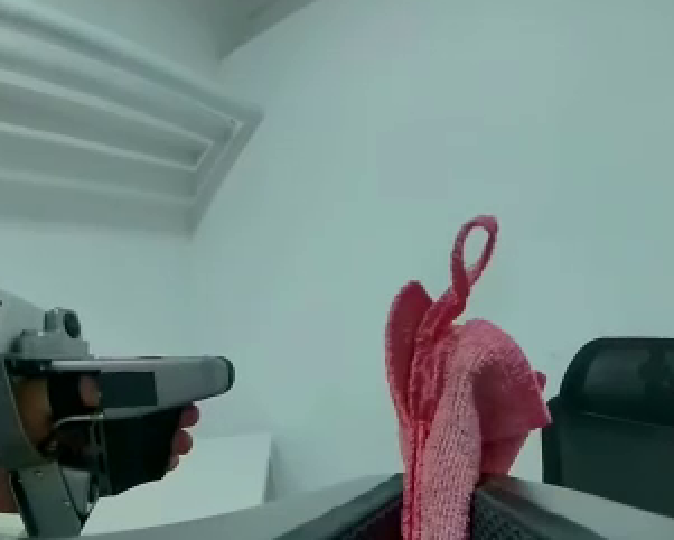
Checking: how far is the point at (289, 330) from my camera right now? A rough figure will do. The scene depth at the point at (289, 330) is 1.2 m.
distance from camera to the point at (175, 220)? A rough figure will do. The point at (175, 220) has a depth from the camera of 1.7 m.
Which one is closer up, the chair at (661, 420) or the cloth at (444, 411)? Looking at the chair at (661, 420) and the cloth at (444, 411), the camera sits closer to the cloth.
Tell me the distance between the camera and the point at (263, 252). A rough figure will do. From the viewpoint of this photo, the point at (263, 252) is 1.3 m away.
